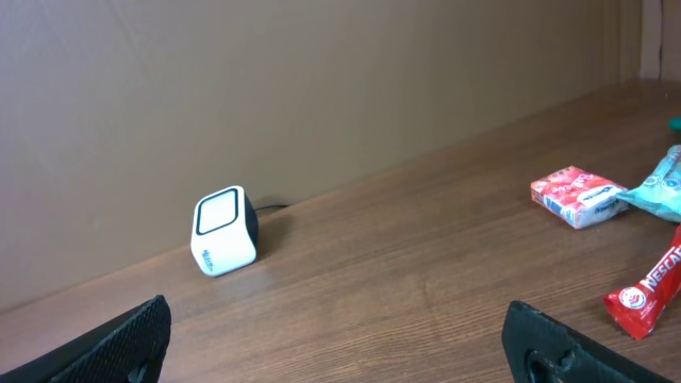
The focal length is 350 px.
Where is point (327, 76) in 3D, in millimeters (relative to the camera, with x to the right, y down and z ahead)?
(-16, -186, 562)

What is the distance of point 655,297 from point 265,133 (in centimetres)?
52.5

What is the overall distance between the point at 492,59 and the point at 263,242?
1.577 feet

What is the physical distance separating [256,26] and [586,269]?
20.48 inches

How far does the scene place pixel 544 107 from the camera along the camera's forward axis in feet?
1.98

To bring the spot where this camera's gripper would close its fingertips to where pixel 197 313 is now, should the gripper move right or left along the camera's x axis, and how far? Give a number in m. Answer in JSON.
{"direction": "left", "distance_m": 0.184}

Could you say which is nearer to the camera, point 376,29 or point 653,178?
point 653,178

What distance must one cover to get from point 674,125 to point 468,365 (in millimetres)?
393

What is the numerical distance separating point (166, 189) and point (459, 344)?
552 mm

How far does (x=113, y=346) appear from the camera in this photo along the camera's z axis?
71 mm

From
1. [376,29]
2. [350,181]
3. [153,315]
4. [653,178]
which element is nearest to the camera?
[153,315]

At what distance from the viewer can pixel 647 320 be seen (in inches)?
9.26

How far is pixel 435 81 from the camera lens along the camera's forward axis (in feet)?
1.89

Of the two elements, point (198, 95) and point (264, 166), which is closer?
point (198, 95)

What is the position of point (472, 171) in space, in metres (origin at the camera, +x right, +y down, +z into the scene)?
(0.201, -0.028, 0.511)

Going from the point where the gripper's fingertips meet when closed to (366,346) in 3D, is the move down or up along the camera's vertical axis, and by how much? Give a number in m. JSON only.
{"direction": "down", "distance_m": 0.106}

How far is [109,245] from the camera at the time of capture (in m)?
0.67

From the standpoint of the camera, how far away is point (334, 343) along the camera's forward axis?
32.7 cm

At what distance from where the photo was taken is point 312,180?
634 millimetres

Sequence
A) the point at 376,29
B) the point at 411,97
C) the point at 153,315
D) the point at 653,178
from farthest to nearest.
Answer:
the point at 411,97 > the point at 376,29 > the point at 653,178 > the point at 153,315

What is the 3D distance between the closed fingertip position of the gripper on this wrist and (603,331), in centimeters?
25.4

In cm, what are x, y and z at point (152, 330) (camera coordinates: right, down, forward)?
(-4.6, 3.5, 8.6)

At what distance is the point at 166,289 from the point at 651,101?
2.562 feet

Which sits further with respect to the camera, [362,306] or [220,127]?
[220,127]

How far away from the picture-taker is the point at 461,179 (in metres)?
0.51

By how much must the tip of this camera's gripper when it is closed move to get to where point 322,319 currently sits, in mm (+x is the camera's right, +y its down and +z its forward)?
(-15, 100, 266)

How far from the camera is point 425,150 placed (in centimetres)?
62.3
